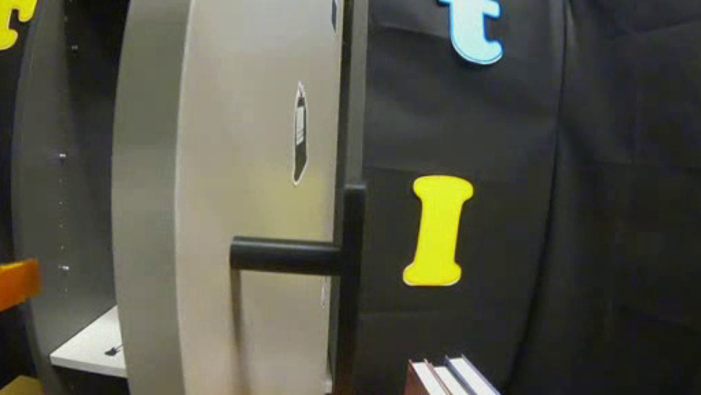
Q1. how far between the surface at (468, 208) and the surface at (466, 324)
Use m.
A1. 0.336 m

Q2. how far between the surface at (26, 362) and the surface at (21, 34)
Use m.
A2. 0.883 m

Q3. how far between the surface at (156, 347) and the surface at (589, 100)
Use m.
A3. 1.131 m

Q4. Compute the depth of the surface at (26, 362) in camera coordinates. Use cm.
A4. 77.0 cm

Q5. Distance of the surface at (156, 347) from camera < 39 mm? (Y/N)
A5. N

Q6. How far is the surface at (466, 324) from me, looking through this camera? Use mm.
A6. 1039 mm

